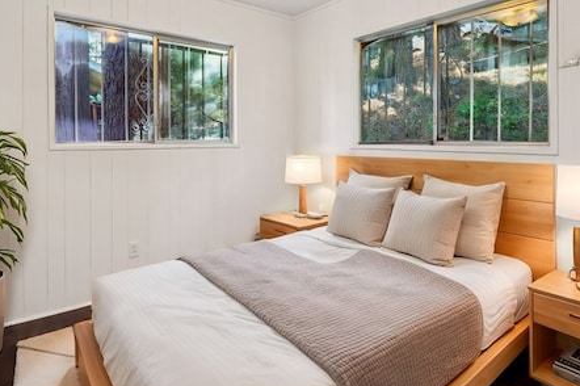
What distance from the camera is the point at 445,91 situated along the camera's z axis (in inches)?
118

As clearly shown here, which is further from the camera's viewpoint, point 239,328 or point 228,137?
point 228,137

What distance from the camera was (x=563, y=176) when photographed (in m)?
2.02

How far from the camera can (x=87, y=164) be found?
9.84ft

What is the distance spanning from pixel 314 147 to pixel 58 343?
2715 millimetres

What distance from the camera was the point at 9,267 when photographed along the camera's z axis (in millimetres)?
2595

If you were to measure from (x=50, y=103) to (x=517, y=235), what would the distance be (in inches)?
133

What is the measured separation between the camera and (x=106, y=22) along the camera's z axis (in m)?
3.01

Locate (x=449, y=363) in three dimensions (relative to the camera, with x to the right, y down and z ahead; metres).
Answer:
(0.67, 0.72, 1.67)

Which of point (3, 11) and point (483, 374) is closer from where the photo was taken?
point (483, 374)

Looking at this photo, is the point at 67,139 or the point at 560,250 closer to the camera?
the point at 560,250

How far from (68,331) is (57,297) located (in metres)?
0.37

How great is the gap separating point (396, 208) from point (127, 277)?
1702 mm

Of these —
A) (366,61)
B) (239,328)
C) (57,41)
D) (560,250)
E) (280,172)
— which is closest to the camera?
(239,328)

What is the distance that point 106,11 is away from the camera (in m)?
2.96

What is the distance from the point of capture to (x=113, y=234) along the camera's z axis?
3.17m

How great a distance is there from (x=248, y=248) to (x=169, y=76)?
6.26 feet

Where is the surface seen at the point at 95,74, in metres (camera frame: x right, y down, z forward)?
(-1.61, -0.99, 3.12)

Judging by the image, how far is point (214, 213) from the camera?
3.76m

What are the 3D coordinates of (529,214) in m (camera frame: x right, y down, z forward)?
(1.50, 0.13, 2.44)

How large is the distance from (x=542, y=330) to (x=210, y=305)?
5.87 ft

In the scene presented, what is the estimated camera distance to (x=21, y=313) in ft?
9.21

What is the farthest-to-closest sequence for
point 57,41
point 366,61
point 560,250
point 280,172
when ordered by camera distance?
point 280,172, point 366,61, point 57,41, point 560,250
